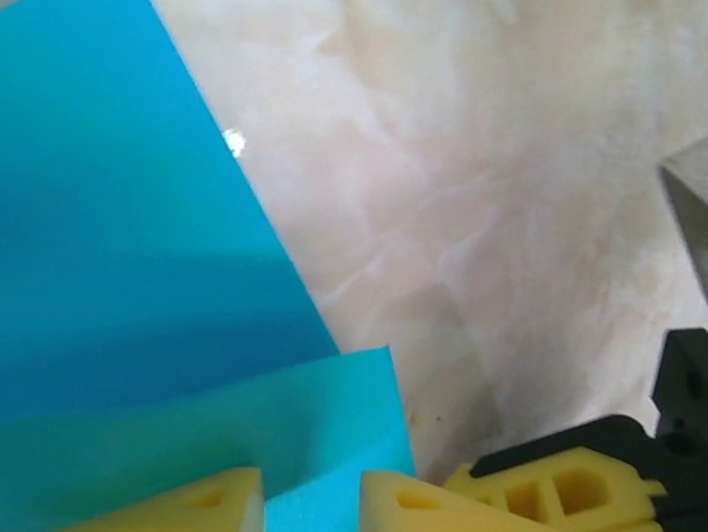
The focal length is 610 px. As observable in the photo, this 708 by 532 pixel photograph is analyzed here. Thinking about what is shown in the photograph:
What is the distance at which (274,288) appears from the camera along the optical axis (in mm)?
106

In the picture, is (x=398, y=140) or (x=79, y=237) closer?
(x=79, y=237)

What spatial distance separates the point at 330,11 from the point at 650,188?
155 mm

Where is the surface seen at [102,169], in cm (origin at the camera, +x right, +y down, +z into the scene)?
(-3.5, -1.4, 8.3)

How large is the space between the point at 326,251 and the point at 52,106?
55 millimetres

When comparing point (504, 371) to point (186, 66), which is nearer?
point (186, 66)

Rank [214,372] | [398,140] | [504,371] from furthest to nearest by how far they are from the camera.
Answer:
1. [504,371]
2. [398,140]
3. [214,372]

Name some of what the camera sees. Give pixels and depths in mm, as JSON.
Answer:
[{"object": "paper plane", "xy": [57, 257], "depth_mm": 80}]

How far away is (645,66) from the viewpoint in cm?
20.6

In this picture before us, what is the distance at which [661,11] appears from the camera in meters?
0.209

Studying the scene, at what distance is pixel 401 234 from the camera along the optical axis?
131 mm

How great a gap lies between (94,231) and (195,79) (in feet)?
0.094

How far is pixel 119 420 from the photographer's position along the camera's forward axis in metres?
0.084

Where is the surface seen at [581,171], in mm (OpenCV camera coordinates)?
(67, -28, 183)

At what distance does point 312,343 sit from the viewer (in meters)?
0.113

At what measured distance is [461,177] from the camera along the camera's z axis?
0.143 meters

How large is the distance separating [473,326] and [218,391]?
79 millimetres

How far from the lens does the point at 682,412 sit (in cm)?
13.1
